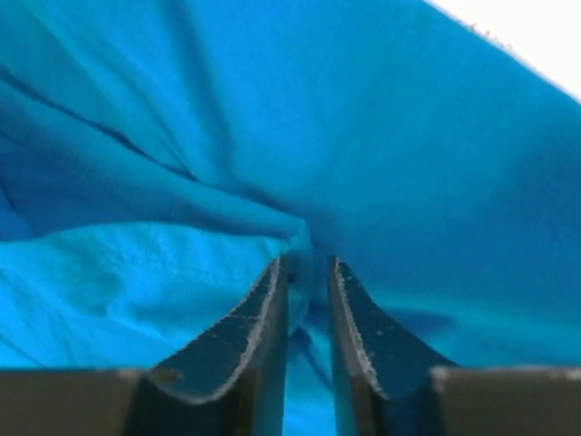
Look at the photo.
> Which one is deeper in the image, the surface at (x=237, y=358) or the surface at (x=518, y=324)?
The surface at (x=518, y=324)
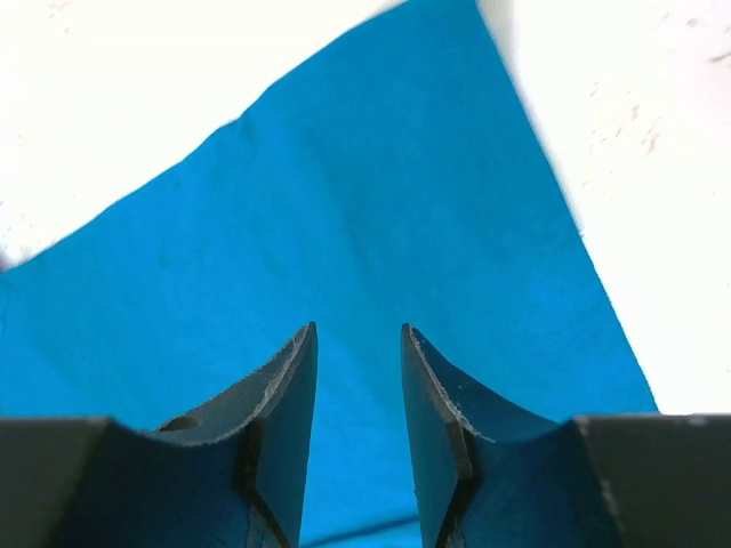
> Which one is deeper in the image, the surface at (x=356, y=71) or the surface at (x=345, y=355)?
The surface at (x=345, y=355)
